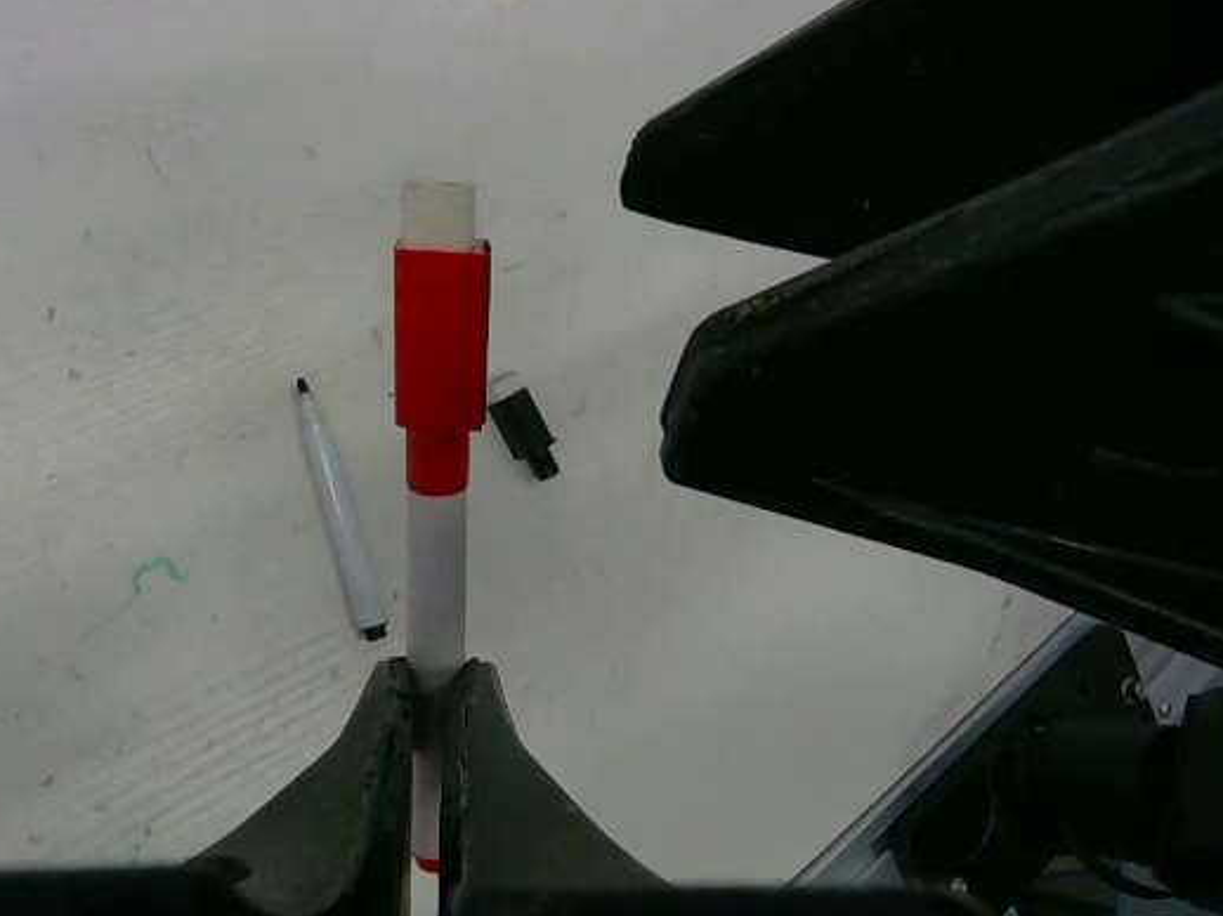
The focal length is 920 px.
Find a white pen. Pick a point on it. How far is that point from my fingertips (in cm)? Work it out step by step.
Where the fingertips would meet: at (455, 679), depth ~ 14.8 cm
White pen: at (357, 572), depth ~ 30.0 cm
Forward = object depth - fingertip depth = 30.0 - 14.8 = 15.2 cm
Right of the fingertips ~ -4.0 cm
Down from the fingertips ~ -1.0 cm
Distance = sqrt(forward**2 + right**2 + down**2) = sqrt(15.2**2 + (-4.0)**2 + (-1.0)**2) = 15.7 cm
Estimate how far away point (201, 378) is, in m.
0.286
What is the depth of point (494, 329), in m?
0.336
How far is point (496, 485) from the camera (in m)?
0.331
